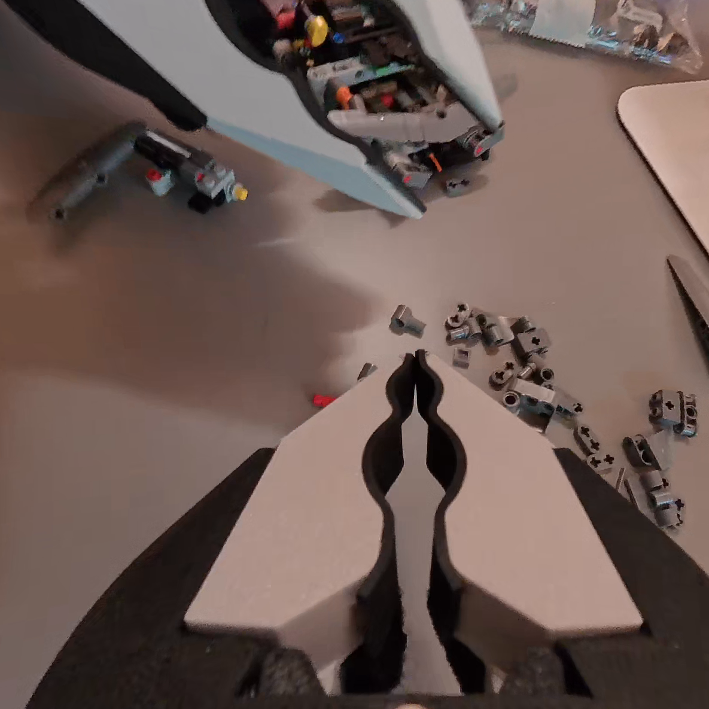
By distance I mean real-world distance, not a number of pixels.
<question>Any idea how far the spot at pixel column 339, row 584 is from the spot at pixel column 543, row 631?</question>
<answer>Roughly 2.9 cm.</answer>
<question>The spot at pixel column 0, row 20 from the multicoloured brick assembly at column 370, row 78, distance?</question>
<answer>Roughly 18.5 cm.</answer>
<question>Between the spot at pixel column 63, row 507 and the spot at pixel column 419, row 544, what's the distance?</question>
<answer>Roughly 13.0 cm.</answer>
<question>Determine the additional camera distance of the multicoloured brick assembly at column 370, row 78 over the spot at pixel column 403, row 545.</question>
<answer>Roughly 8.2 cm.</answer>
